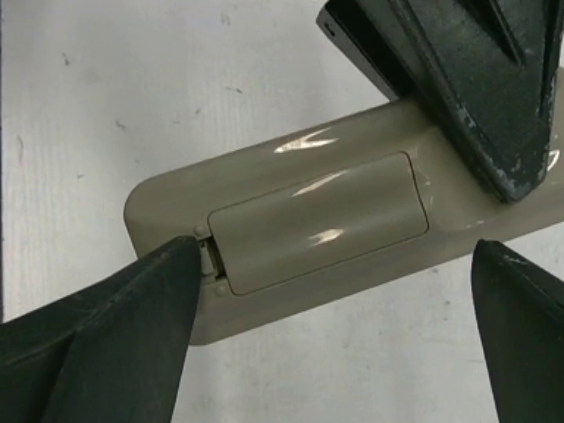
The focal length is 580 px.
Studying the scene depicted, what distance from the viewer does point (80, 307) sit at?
0.329ft

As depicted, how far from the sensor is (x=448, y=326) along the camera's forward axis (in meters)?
0.391

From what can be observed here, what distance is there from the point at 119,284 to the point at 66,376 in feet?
0.097

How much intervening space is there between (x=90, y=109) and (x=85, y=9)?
68 mm

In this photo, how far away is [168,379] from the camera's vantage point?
0.131m

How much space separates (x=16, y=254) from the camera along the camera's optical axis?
0.342 metres

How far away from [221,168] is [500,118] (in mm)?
74

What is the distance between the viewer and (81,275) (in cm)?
34.7

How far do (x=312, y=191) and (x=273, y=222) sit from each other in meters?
0.013

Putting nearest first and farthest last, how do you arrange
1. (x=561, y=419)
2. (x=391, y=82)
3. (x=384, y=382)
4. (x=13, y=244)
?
(x=561, y=419) → (x=391, y=82) → (x=13, y=244) → (x=384, y=382)

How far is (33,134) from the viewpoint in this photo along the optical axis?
0.357 meters

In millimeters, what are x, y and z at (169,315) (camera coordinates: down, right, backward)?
(22, -24, -131)

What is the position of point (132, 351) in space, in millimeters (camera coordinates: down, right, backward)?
(25, -27, -109)

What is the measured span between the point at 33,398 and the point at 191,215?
3.10 inches

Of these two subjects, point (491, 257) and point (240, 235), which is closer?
point (491, 257)

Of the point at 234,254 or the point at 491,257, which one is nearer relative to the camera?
the point at 491,257

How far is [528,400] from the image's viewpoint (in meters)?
0.104

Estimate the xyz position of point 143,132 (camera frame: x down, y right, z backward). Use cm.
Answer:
(-5.0, -8.6, -37.1)

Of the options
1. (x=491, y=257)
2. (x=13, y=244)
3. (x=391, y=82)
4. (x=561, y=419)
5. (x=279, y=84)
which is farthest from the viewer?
(x=279, y=84)

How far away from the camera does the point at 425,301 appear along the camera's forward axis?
0.391m

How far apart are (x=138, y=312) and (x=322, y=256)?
2.17 inches

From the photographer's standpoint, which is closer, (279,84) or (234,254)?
(234,254)

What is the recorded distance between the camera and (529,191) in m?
0.147
